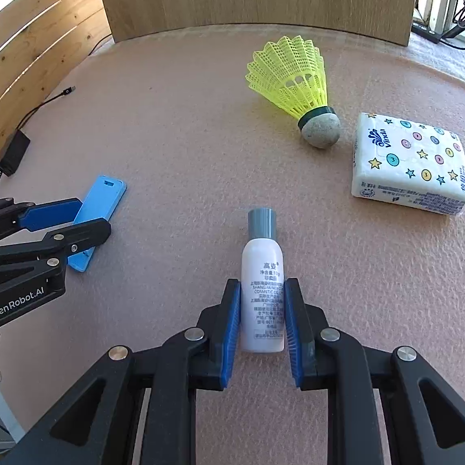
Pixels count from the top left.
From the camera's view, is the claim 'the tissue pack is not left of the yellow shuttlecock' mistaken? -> no
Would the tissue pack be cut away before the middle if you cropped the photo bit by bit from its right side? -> yes
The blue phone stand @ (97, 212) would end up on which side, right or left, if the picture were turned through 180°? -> right
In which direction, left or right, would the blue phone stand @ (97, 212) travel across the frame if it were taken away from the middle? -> left
